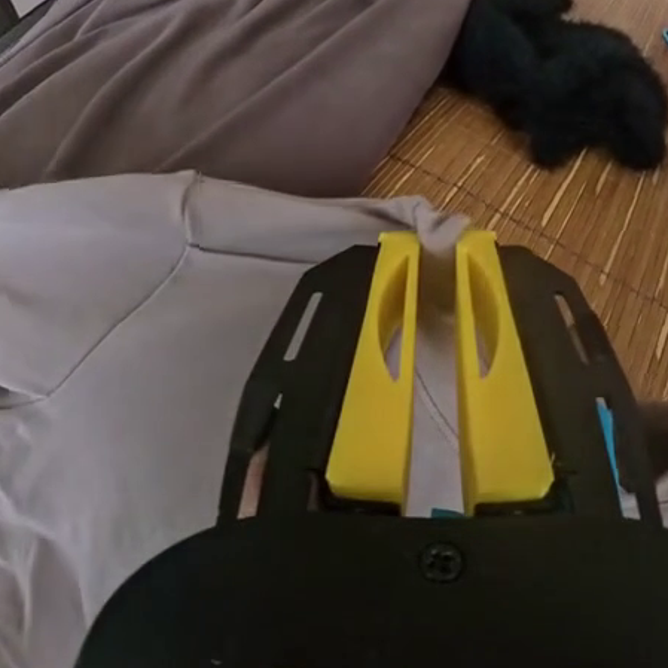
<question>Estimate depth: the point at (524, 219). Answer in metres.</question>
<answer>0.307</answer>
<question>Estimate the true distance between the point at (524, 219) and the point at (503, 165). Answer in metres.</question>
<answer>0.062</answer>
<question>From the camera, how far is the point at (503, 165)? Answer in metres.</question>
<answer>0.329</answer>
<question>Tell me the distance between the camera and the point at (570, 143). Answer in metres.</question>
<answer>0.306</answer>
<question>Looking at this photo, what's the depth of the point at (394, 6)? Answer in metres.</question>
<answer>0.324</answer>
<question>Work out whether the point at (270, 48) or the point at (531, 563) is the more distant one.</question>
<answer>point at (270, 48)</answer>
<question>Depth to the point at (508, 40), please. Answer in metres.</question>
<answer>0.305</answer>
